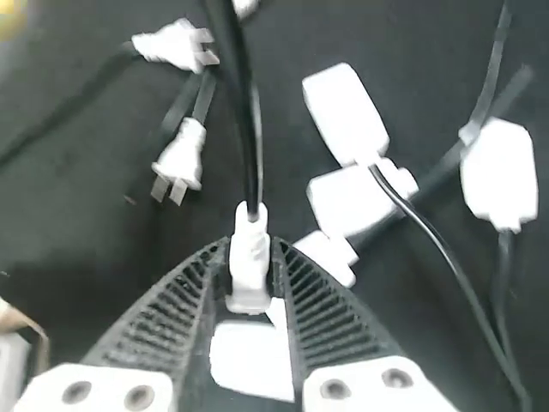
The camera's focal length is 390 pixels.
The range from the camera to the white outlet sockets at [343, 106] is 8.7 inches.
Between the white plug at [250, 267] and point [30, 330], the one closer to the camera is the white plug at [250, 267].
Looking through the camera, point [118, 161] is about 9.7 inches away.
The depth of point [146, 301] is 3.9 inches.
